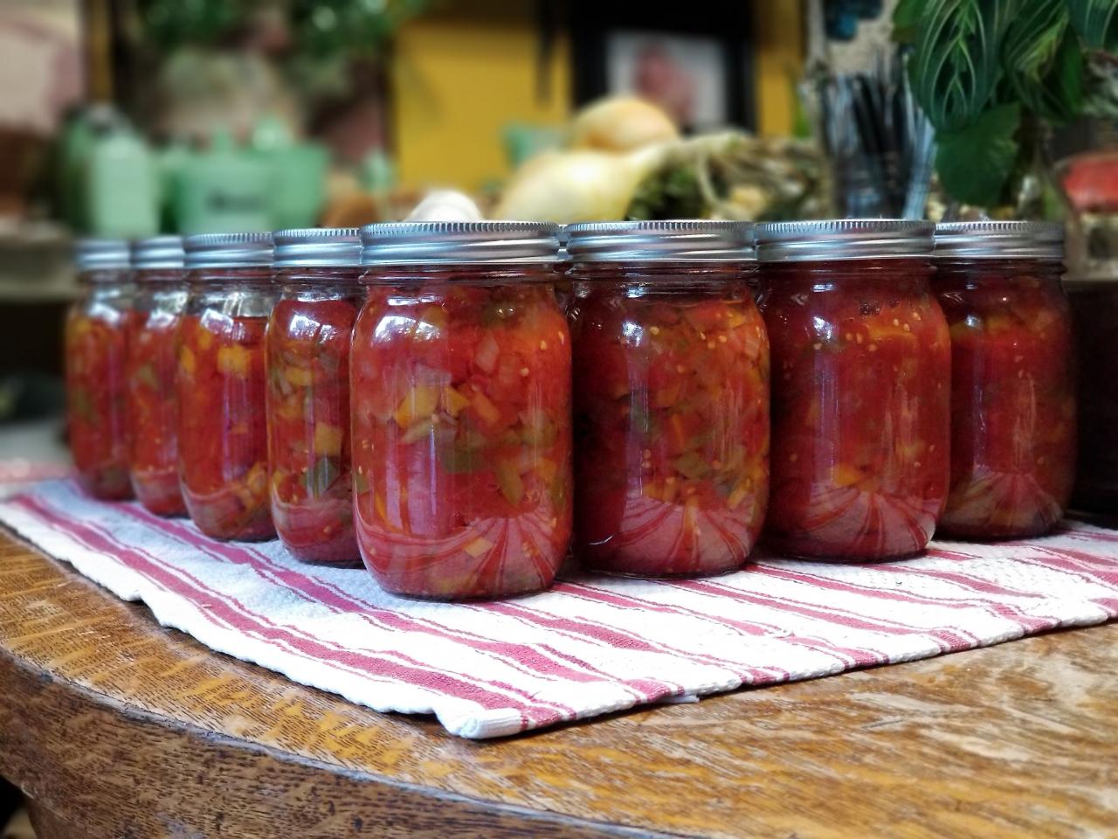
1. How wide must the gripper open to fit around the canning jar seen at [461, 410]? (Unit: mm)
78
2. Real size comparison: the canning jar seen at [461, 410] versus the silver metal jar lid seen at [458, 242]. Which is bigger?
canning jar
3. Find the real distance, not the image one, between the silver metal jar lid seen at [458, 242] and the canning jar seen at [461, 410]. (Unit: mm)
60
